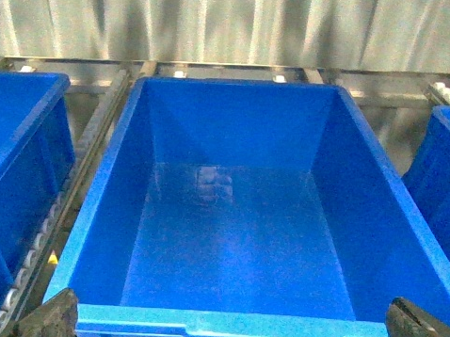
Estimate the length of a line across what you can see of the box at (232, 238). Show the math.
Real size: about 35.8 cm
Edges: (73, 228), (441, 252)
Size in the image = sqrt((441 - 73)^2 + (252 - 228)^2) = 369 px
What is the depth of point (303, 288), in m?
0.535
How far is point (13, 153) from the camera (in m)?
0.473
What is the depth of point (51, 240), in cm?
56.5
